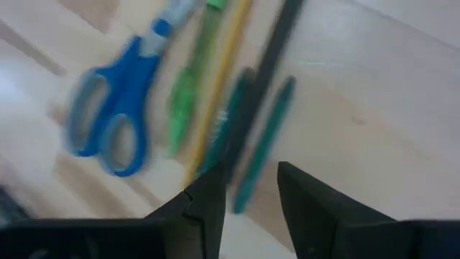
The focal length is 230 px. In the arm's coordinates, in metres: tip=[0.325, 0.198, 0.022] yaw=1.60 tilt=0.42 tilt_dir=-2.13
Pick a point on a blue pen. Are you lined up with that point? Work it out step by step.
Blue pen: pixel (282, 105)
Where the gripper would land: (268, 155)
Gap right in the image ≈ 0.008 m
Gap up in the image ≈ 0.030 m
Image right, in the arm's axes = (cos(yaw), sin(yaw)) = (cos(1.60), sin(1.60)) = (-0.029, 1.000)
Image up, in the arm's axes = (-sin(yaw), cos(yaw)) = (-1.000, -0.029)
Move = gap right × image right + gap up × image up = 0.008 × (-0.029, 1.000) + 0.030 × (-1.000, -0.029) = (-0.030, 0.007) m
Goal = tip + move = (0.325, 0.198) + (-0.030, 0.007) = (0.295, 0.205) m
Distance to move = √((-0.030)² + 0.007²) = 0.031 m
Lined up (within 0.02 m)? 0.031 ≥ 0.02, so no
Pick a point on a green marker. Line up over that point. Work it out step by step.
Green marker: pixel (184, 93)
Where the gripper would land: (268, 155)
Gap right in the image ≈ -0.053 m
Gap up in the image ≈ 0.037 m
Image right, in the arm's axes = (cos(yaw), sin(yaw)) = (cos(1.60), sin(1.60)) = (-0.029, 1.000)
Image up, in the arm's axes = (-sin(yaw), cos(yaw)) = (-1.000, -0.029)
Move = gap right × image right + gap up × image up = -0.053 × (-0.029, 1.000) + 0.037 × (-1.000, -0.029) = (-0.035, -0.054) m
Goal = tip + move = (0.325, 0.198) + (-0.035, -0.054) = (0.290, 0.144) m
Distance to move = √((-0.035)² + (-0.054)²) = 0.064 m
Lined up before moving (within 0.02 m)? 0.064 ≥ 0.02, so no
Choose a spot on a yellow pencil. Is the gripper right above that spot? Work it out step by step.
Yellow pencil: pixel (241, 13)
Where the gripper would land: (268, 155)
Gap right in the image ≈ -0.018 m
Gap up in the image ≈ 0.084 m
Image right, in the arm's axes = (cos(yaw), sin(yaw)) = (cos(1.60), sin(1.60)) = (-0.029, 1.000)
Image up, in the arm's axes = (-sin(yaw), cos(yaw)) = (-1.000, -0.029)
Move = gap right × image right + gap up × image up = -0.018 × (-0.029, 1.000) + 0.084 × (-1.000, -0.029) = (-0.083, -0.020) m
Goal = tip + move = (0.325, 0.198) + (-0.083, -0.020) = (0.242, 0.178) m
Distance to move = √((-0.083)² + (-0.020)²) = 0.085 m
Lined up (within 0.02 m)? 0.085 ≥ 0.02, so no
